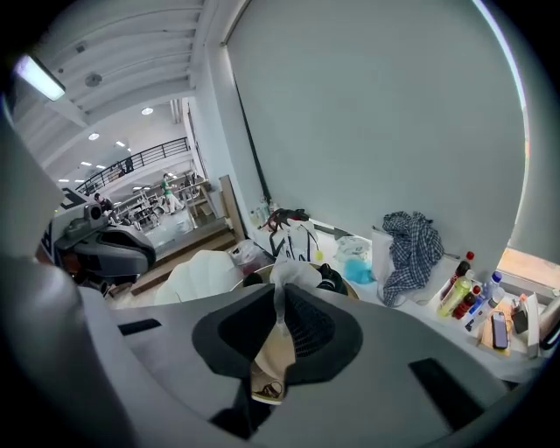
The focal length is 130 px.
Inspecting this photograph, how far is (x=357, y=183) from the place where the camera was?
1.851ft

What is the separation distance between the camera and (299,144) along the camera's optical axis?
2.469ft

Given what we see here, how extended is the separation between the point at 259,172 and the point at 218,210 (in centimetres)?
141.3

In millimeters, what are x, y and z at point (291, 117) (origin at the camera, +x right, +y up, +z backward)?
(65, 638, -698)

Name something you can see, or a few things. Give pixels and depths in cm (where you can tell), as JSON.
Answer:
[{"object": "teapot", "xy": [332, 281], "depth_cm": 33.1}, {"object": "white tea bag", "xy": [293, 273]}]

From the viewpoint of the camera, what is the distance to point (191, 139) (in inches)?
190.80

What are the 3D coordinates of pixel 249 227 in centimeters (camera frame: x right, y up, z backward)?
(-38.6, -8.7, -160.3)

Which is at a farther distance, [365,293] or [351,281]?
[351,281]

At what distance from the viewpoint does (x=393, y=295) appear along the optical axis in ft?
1.20

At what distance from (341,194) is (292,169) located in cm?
40.7

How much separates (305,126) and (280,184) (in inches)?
20.77

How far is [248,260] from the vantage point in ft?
3.71

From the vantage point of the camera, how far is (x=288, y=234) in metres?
0.88

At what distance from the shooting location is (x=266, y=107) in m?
0.82

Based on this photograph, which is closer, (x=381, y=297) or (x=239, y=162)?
(x=381, y=297)

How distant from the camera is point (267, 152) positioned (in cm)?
107.2

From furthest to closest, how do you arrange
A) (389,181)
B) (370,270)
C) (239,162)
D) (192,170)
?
(192,170), (239,162), (370,270), (389,181)

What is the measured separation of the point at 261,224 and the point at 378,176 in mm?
1117
